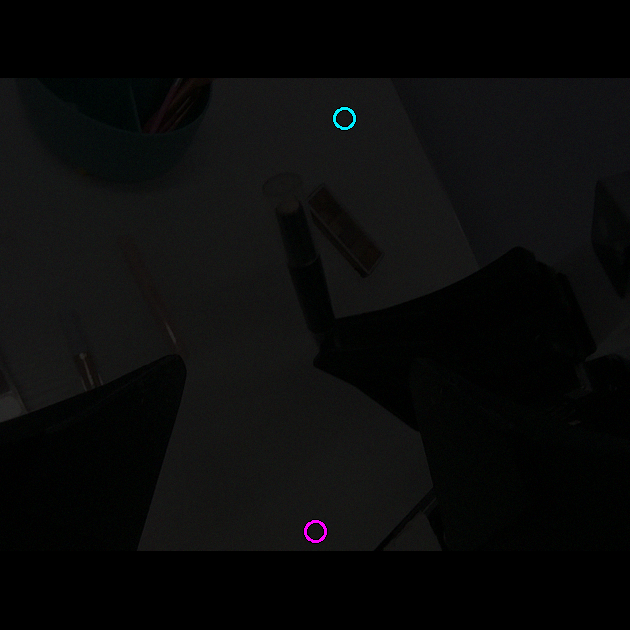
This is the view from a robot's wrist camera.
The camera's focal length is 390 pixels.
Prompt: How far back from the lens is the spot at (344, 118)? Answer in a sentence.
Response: The distance between the lens and the spot at (344, 118) is 57.3 cm.

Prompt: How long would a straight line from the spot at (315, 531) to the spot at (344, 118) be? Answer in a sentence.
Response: The segment joining the spot at (315, 531) and the spot at (344, 118) has a length of 55.3 cm.

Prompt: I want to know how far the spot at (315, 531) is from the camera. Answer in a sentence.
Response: The spot at (315, 531) is at a depth of 39.9 cm.

